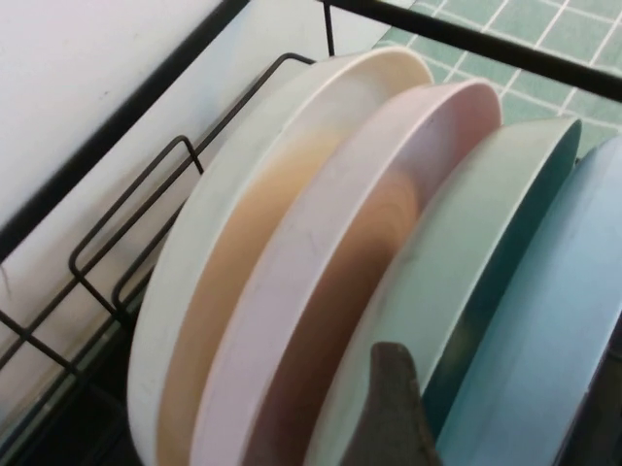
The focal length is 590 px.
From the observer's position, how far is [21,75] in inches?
9.23

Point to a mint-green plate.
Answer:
(466,252)

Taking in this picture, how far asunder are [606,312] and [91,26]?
226 mm

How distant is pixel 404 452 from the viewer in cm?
7.7

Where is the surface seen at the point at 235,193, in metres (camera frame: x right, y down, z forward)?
(-0.019, -0.011, 0.145)

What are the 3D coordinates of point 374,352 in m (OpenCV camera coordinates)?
(0.011, 0.021, 0.108)

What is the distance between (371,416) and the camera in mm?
85

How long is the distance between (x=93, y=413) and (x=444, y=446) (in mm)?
288

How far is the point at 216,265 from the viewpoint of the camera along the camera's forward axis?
149 mm

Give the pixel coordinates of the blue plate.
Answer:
(544, 321)

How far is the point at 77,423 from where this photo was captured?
354mm

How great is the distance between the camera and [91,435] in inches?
13.73

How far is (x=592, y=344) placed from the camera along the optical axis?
11.7cm

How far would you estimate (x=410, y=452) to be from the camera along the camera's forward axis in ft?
0.251

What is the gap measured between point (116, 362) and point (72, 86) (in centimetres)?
18.2
